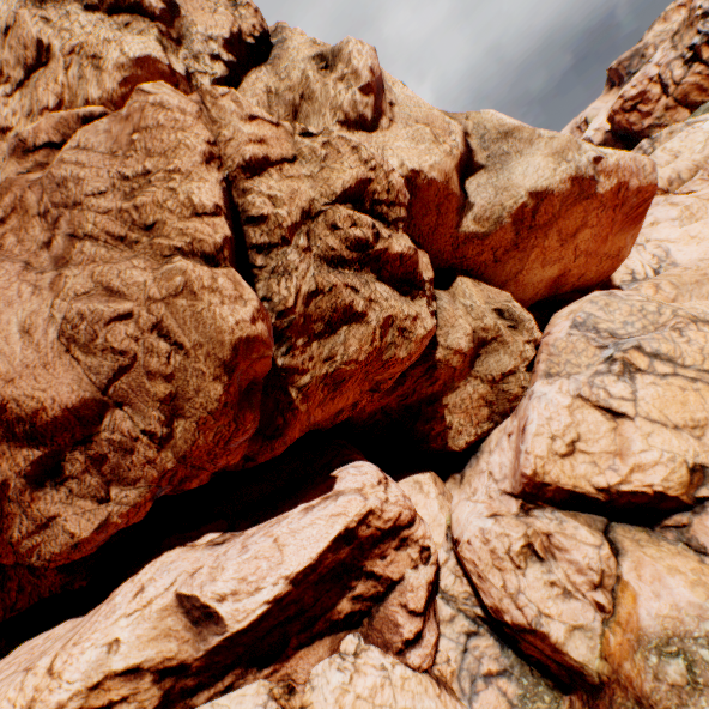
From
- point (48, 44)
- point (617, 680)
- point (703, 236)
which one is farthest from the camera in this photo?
point (703, 236)

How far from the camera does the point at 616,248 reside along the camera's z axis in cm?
1308

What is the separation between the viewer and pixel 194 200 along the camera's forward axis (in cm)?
754

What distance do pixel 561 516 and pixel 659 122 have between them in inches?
3546

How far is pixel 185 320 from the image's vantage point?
6.92 metres

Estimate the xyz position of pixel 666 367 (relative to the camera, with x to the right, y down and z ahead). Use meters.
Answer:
(7.79, 0.32, 9.41)

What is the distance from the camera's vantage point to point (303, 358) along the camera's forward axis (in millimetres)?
9158

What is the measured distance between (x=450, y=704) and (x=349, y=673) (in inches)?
107

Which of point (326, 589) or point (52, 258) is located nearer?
point (52, 258)

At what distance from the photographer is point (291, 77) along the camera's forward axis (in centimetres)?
1200

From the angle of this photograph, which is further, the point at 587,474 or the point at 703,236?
the point at 703,236

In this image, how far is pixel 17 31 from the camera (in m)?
12.2

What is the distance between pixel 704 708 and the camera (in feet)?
19.2

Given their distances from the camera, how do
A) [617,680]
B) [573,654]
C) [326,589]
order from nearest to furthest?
[617,680], [573,654], [326,589]

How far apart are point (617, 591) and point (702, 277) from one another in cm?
1143

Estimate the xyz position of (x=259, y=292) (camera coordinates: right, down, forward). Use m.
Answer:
(-2.10, -1.35, 8.56)

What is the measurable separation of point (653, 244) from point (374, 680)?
19.8 m

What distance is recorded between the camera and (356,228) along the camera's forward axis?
29.5ft

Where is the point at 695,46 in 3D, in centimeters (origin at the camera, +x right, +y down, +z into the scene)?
(5537, -5002, 6253)

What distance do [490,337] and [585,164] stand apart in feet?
18.1

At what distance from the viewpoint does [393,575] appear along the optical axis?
395 inches

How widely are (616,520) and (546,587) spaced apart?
230 centimetres

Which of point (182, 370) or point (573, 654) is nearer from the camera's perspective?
point (182, 370)
